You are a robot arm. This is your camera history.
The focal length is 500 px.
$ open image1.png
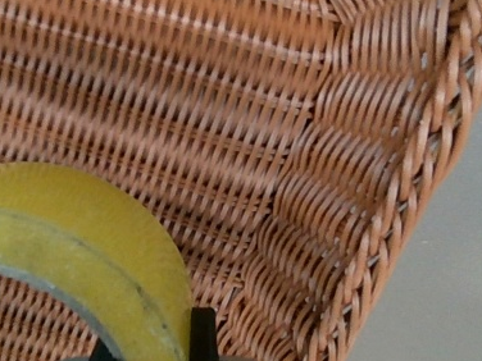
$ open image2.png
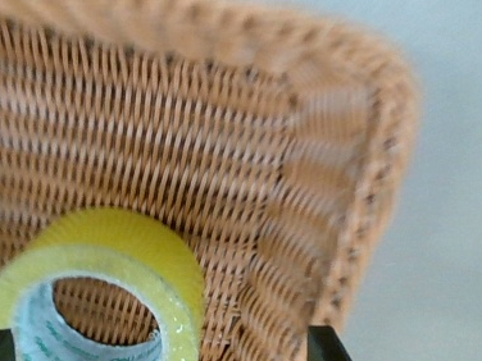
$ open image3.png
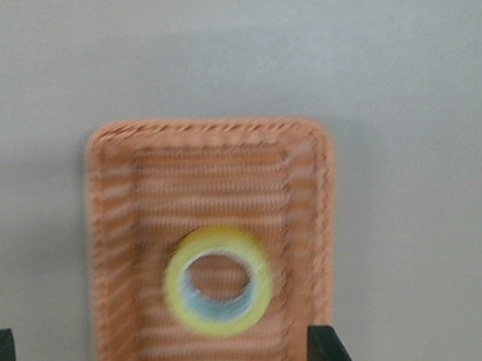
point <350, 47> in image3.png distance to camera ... 53.1 centimeters
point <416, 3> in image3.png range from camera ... 52.5 centimeters
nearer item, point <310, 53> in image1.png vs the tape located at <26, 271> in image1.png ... The tape located at <26, 271> in image1.png
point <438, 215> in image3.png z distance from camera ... 56.8 centimeters
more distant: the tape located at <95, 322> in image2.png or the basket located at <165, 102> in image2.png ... The tape
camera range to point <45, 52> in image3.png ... 52.0 centimeters
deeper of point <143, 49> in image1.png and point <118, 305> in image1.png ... Point <143, 49> in image1.png
